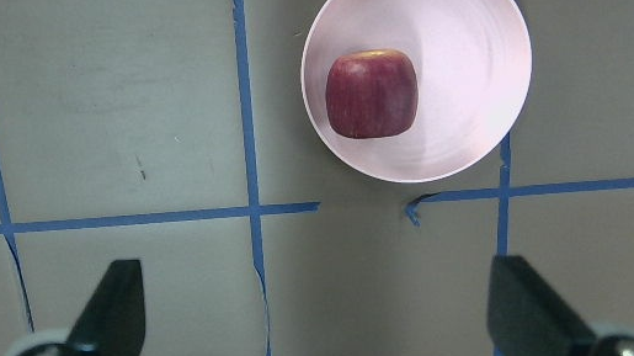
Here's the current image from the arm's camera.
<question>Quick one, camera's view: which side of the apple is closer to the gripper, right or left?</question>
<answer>Left.</answer>
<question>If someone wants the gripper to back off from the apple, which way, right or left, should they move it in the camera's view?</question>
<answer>Left.</answer>
